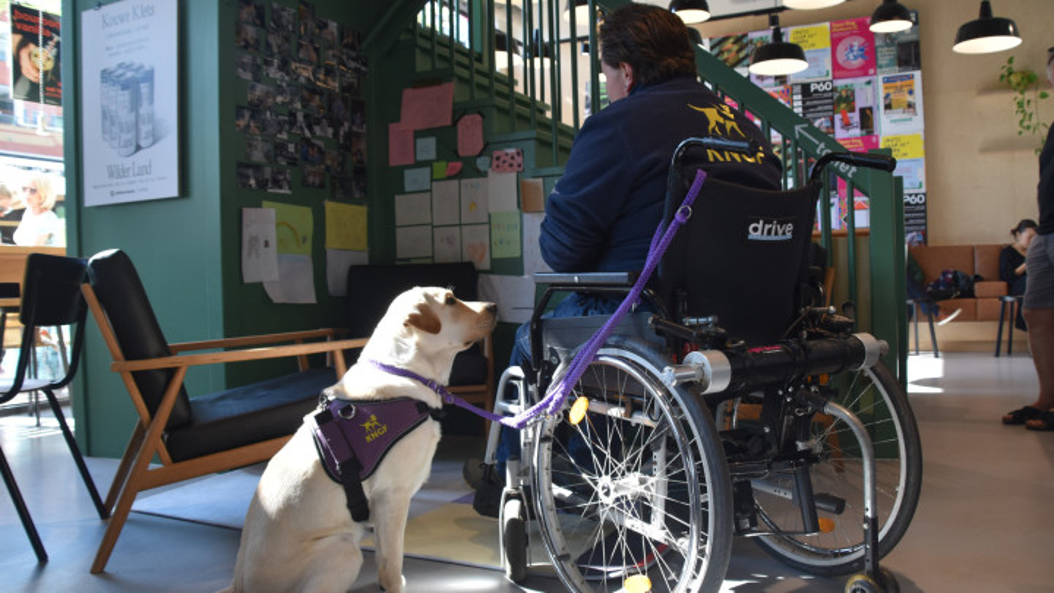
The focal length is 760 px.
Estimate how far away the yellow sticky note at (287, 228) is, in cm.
347.1
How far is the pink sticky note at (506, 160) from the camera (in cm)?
362.5
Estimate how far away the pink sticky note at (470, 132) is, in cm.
372.3
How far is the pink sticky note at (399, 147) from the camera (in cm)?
393.8
